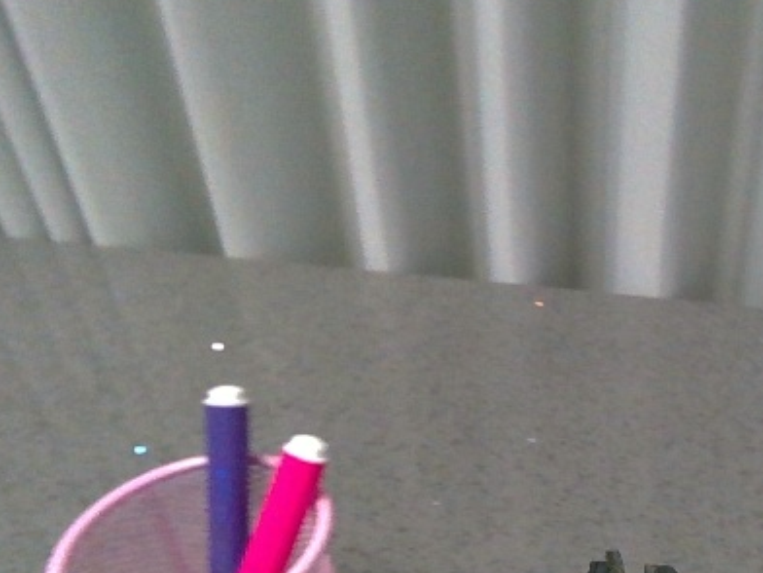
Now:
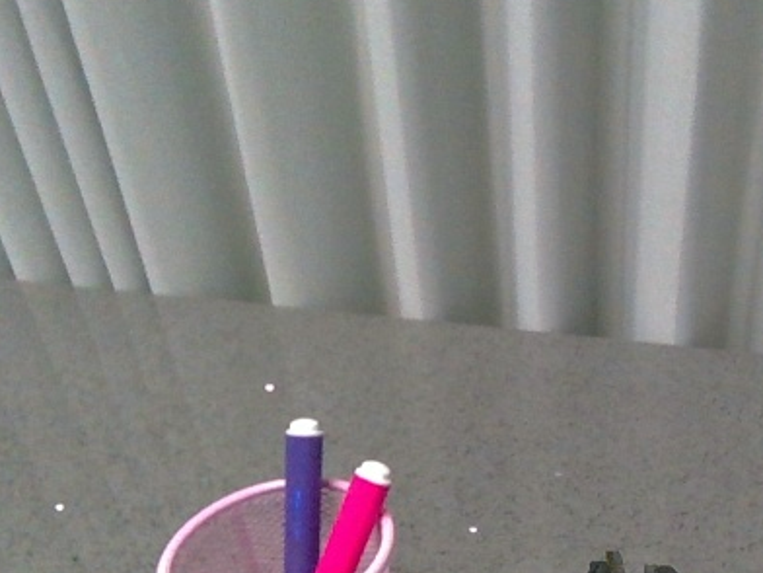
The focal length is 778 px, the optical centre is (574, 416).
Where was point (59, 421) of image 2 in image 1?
out of view
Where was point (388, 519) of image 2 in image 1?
[325, 500]
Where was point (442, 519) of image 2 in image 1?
[402, 492]
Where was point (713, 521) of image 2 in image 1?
[700, 491]
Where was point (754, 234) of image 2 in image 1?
[745, 177]
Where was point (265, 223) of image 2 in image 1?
[213, 166]
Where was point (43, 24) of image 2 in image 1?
out of view
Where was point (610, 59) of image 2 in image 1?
out of view
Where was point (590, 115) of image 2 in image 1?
[566, 44]
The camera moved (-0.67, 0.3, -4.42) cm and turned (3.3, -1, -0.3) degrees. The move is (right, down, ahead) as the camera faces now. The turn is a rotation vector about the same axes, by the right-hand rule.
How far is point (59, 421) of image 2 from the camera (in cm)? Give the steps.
In image 1: out of view, so can't triangulate
Depth by eye ≈ 55.6 cm
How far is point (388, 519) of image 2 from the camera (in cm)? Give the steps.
In image 1: (325, 500)
Lens distortion: small
With the camera's turn undone = (325, 500) rotated by (-3.3, 1, 0.3) degrees = (337, 544)
Shift in x = 337 − 388 = -51 px
Pixels from centre = 337 − 574 = -237 px
Depth = (focal length × move right − pixels from centre × move ahead) / shift = (778 × (-0.67) − (-237) × (-4.42)) / (-51) = (-521.26 − 1047.54) / (-51) = -1568.8 / (-51) = 30.8 cm
